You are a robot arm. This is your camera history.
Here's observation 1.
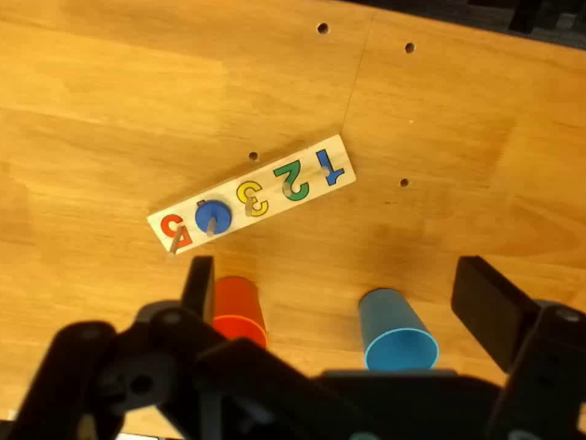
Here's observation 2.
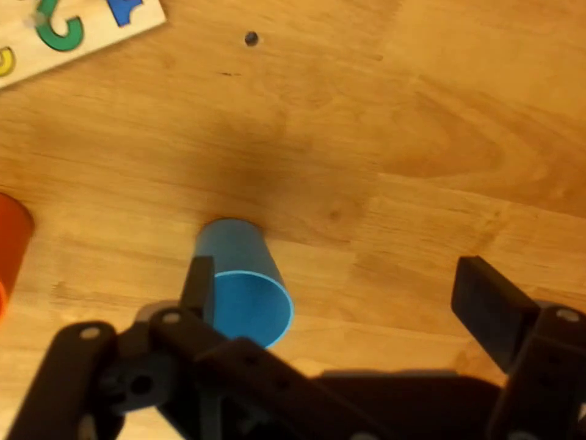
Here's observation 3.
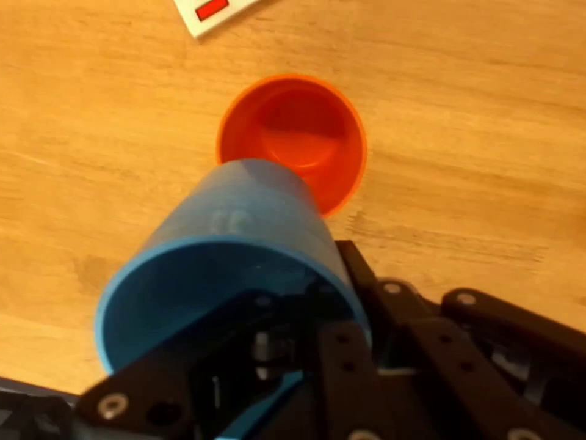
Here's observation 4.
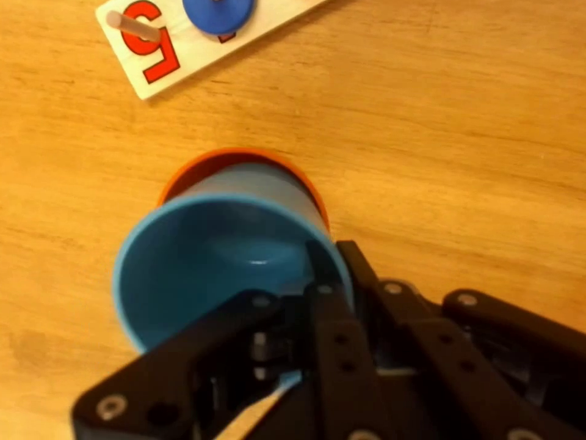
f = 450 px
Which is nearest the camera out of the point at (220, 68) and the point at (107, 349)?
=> the point at (220, 68)
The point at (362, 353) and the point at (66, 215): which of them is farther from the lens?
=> the point at (66, 215)
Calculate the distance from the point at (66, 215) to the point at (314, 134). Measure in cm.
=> 17.4 cm
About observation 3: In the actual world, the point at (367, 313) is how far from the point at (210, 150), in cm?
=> 22.1 cm
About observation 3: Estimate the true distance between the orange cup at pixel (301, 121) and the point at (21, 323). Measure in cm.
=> 32.1 cm
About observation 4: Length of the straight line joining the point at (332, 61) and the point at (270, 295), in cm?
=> 17.7 cm
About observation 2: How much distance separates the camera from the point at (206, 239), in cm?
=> 33.1 cm
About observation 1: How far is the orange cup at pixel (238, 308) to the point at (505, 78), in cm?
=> 33.9 cm
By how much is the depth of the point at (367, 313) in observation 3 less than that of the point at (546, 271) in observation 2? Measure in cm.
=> 30.4 cm
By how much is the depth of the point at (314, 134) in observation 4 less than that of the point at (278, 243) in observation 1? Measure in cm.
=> 23.5 cm
